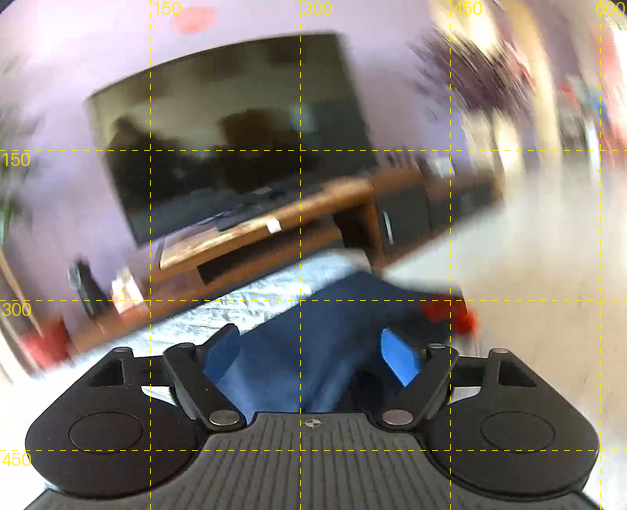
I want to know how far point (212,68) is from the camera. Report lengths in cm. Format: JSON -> {"answer_cm": 72.9}
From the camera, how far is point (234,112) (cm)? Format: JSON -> {"answer_cm": 81.5}
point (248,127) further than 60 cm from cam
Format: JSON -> {"answer": true}
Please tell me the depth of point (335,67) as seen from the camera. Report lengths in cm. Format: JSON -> {"answer_cm": 86.2}
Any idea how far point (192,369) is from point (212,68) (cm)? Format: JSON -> {"answer_cm": 95.0}
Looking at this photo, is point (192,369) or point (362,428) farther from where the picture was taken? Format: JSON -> {"answer": "point (192,369)"}
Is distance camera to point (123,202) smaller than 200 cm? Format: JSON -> {"answer": true}
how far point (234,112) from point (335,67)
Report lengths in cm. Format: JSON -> {"answer_cm": 39.2}
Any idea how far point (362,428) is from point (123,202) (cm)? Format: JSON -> {"answer_cm": 98.2}
